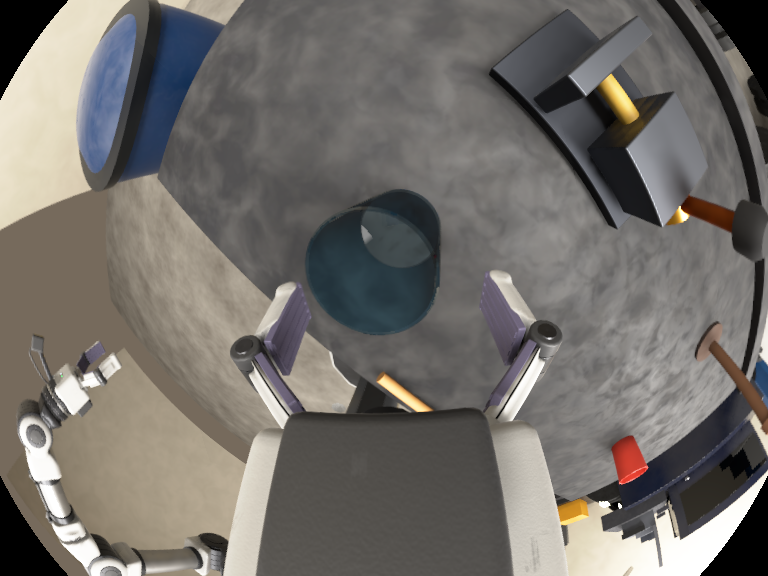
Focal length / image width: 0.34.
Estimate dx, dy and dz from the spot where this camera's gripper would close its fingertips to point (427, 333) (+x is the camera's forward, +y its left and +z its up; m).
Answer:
(0.140, -0.043, -0.047)

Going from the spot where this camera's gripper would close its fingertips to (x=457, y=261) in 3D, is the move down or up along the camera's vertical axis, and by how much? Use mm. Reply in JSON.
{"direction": "up", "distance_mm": 28}

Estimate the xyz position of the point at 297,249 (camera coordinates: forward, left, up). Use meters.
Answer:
(0.265, 0.093, 0.041)

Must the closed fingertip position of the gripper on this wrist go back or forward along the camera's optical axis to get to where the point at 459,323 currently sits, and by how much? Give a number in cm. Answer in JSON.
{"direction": "forward", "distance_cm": 12.6}

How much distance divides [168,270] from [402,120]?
244.7 centimetres

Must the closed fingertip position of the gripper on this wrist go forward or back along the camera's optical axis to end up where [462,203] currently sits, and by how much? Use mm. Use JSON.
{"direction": "forward", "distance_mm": 73}

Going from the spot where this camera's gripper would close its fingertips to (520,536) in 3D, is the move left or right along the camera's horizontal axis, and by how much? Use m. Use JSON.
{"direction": "right", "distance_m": 0.021}

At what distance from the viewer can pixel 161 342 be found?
236.1 centimetres

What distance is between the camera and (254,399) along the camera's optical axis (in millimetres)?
2214

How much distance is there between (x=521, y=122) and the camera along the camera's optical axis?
16.4 centimetres

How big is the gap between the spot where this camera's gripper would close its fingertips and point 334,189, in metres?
0.142

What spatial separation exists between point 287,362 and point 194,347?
283.0 cm

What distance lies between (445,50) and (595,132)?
14.4 cm

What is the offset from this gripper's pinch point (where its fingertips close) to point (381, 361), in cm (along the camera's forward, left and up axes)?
(17.3, 0.8, -8.8)

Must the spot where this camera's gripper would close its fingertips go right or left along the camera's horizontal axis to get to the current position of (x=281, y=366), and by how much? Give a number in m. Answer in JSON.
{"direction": "left", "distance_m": 0.051}

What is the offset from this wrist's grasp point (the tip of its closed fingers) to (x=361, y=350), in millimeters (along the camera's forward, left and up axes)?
(172, 33, -73)

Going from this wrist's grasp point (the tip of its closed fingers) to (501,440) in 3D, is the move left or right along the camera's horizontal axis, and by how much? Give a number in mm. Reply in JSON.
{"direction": "right", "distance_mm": 21}

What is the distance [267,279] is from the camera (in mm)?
292

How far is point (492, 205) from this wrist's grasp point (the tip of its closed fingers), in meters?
0.135

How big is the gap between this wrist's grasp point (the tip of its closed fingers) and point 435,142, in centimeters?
14.3
